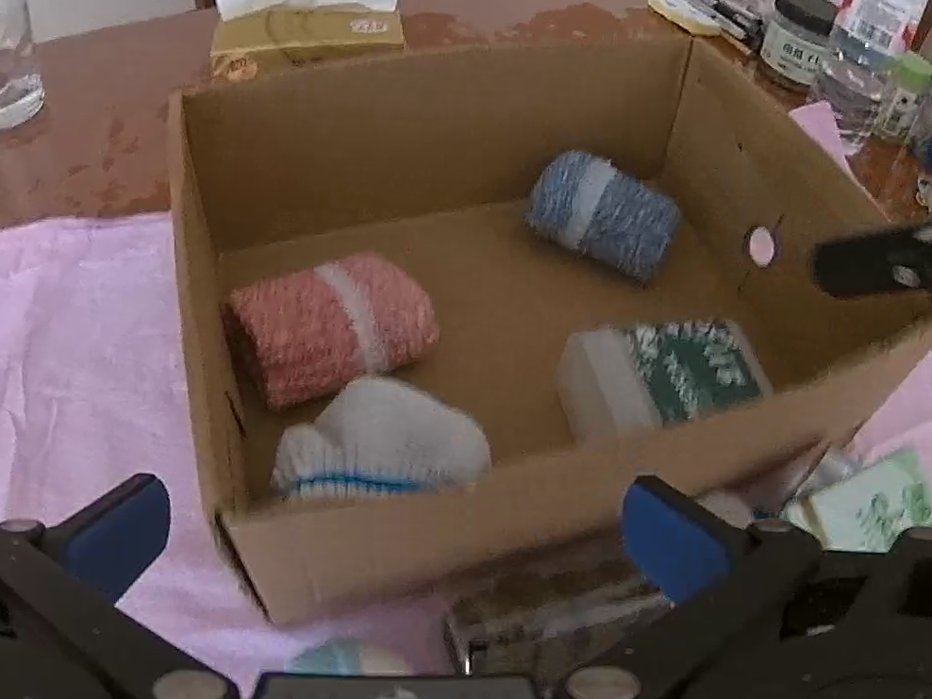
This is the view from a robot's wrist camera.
Question: Setting something down next to the pink yarn roll at (312, 330) but not between the pink yarn roll at (312, 330) and the blue-grey yarn roll at (585, 207), which side of the pink yarn roll at (312, 330) should it go, left or right?
Answer: Left.

Question: If the image were flipped so that left becomes right, which side of the blue-grey yarn roll at (585, 207) would the pink yarn roll at (312, 330) be on, right or left?
Answer: Right.

Question: If the robot collected items in top-down order as shown in the photo, which of the pink yarn roll at (312, 330) or the blue-grey yarn roll at (585, 207) would be collected earlier?
Answer: The blue-grey yarn roll.

Question: Reading the picture as a north-up map, is the pink yarn roll at (312, 330) further north than the blue-grey yarn roll at (585, 207)?
Answer: No.

